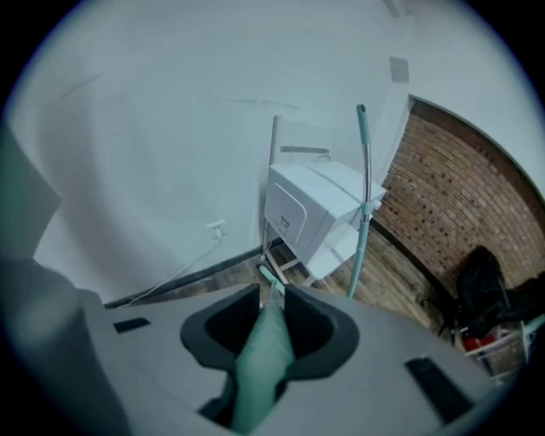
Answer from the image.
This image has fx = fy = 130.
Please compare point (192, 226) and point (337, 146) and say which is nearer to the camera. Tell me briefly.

That's point (192, 226).

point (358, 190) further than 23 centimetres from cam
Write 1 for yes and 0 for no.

1

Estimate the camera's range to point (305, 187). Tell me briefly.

The depth is 34.5 centimetres.

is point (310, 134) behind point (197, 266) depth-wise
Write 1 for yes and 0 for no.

0

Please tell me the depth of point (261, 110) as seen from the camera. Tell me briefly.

It's 36.4 centimetres away.

